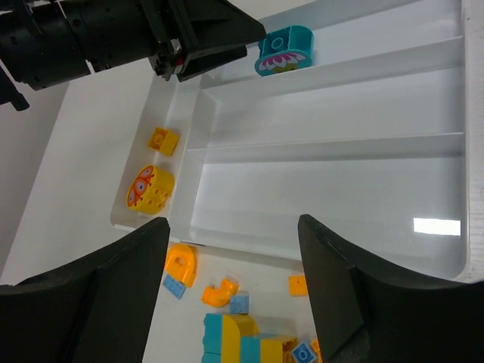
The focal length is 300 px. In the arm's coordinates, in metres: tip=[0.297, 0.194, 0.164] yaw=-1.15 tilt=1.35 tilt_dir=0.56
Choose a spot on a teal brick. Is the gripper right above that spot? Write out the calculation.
Teal brick: pixel (212, 321)
Spot straight below the gripper: (326, 262)
Offset right in the picture ≈ -0.100 m
Offset up in the picture ≈ -0.045 m
Picture right, in the arm's axes = (cos(yaw), sin(yaw)) = (cos(-1.15), sin(-1.15)) = (0.408, -0.913)
Picture up, in the arm's axes = (-sin(yaw), cos(yaw)) = (0.913, 0.408)
Move = offset right × picture right + offset up × picture up = -0.100 × (0.408, -0.913) + (-0.045) × (0.913, 0.408) = (-0.082, 0.073) m
Target = tip + move = (0.297, 0.194) + (-0.082, 0.073) = (0.215, 0.267) m
Length of the move = √((-0.082)² + 0.073²) = 0.110 m
Lined up (within 0.02 m)? 0.110 ≥ 0.02, so no
